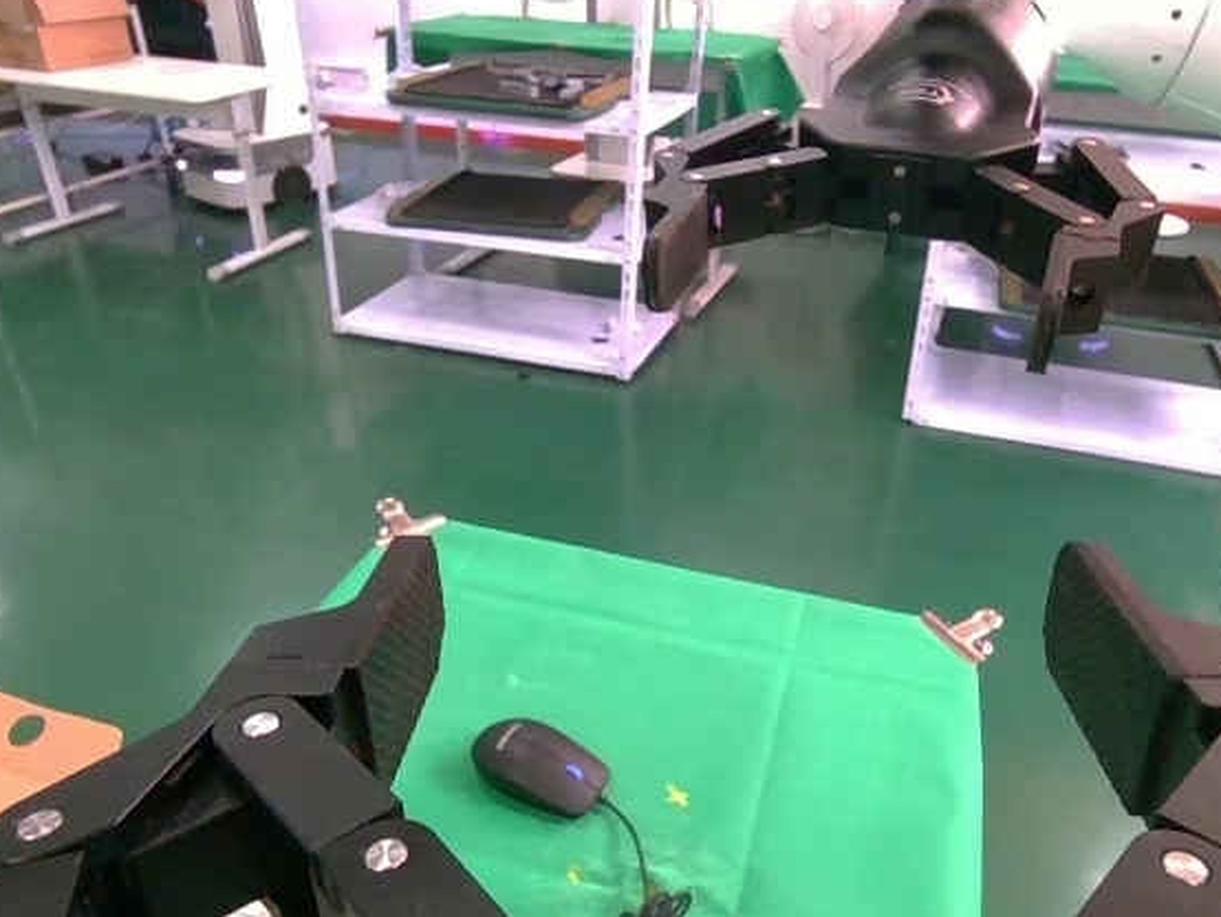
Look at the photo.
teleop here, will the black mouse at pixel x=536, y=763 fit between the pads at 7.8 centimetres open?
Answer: yep
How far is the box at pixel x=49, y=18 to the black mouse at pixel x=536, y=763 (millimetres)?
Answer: The box at pixel x=49, y=18 and the black mouse at pixel x=536, y=763 are 3598 millimetres apart.
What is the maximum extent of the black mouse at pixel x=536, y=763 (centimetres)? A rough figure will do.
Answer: Measured along its longest side, the black mouse at pixel x=536, y=763 is about 10 centimetres.
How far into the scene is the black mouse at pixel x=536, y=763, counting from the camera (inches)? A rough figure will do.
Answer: From where the picture was taken, the black mouse at pixel x=536, y=763 is about 27 inches away.
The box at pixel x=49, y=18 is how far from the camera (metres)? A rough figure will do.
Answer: The box at pixel x=49, y=18 sits 3.10 metres from the camera.
